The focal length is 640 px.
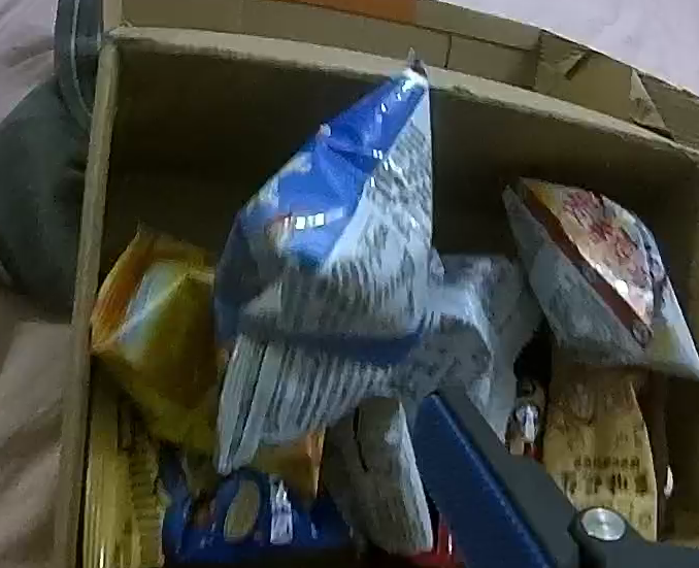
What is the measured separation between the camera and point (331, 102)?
0.731ft

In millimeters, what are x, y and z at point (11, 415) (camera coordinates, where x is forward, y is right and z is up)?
(241, -140, -60)

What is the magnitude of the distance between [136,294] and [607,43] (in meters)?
0.588

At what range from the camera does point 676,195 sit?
0.971 ft

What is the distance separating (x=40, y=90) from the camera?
307 millimetres

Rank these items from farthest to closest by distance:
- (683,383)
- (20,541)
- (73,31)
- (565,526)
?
1. (73,31)
2. (683,383)
3. (20,541)
4. (565,526)

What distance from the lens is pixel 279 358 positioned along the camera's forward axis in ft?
0.605

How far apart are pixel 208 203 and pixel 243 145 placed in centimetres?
4.1

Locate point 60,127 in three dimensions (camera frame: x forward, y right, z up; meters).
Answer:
(0.290, -0.144, 0.079)

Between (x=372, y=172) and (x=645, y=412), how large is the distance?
0.721 feet

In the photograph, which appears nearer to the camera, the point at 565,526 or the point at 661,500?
the point at 565,526

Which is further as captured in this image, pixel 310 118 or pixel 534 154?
pixel 534 154

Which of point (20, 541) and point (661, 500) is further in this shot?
point (661, 500)

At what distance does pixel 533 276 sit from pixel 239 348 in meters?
0.139

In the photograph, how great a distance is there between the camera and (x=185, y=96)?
210mm

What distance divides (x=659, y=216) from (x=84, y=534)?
29.9 centimetres

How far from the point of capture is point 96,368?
0.199 metres

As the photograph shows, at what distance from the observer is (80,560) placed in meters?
0.178

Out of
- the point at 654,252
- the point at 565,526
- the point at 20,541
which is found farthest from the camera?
the point at 654,252

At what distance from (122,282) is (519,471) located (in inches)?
5.33

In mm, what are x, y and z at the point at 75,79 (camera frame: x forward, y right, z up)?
(319, -150, 115)

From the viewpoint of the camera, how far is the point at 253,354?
184mm

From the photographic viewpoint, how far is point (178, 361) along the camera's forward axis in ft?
0.627
